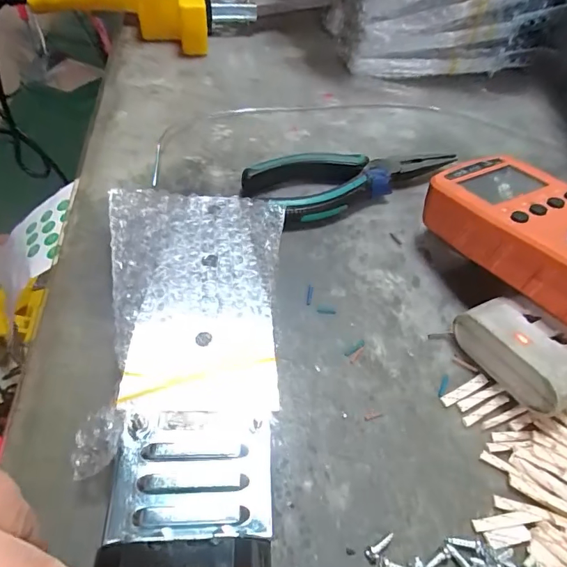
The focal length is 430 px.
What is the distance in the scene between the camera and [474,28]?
379 millimetres

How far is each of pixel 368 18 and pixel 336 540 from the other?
0.392 metres

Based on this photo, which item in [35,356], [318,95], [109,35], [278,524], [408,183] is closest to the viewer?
[278,524]

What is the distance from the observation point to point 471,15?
0.371m

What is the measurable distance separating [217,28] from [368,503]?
0.438 m

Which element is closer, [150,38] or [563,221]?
[563,221]

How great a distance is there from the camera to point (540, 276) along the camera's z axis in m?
0.215

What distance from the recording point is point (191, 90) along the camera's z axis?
1.215 feet

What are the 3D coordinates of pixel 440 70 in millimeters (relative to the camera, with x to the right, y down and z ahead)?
(146, -198, 404)

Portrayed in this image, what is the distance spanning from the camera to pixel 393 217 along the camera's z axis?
298mm

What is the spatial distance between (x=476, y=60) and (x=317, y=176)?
0.223 meters

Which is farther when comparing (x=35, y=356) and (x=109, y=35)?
(x=109, y=35)

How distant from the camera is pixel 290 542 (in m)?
0.181

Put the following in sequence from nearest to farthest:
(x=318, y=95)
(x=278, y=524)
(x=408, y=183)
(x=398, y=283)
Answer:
(x=278, y=524)
(x=398, y=283)
(x=408, y=183)
(x=318, y=95)

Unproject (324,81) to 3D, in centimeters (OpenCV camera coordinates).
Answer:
(3.8, -18.6, 40.1)

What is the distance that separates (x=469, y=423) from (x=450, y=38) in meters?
0.336

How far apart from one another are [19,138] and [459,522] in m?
0.564

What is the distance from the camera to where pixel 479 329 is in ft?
0.739

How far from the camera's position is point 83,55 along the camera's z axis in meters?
1.829

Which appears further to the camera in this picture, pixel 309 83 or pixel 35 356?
pixel 309 83

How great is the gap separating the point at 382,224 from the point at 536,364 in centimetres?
13.3

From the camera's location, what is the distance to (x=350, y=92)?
39.5 cm

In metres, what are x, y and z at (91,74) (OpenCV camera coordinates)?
(-0.763, -0.832, 1.725)
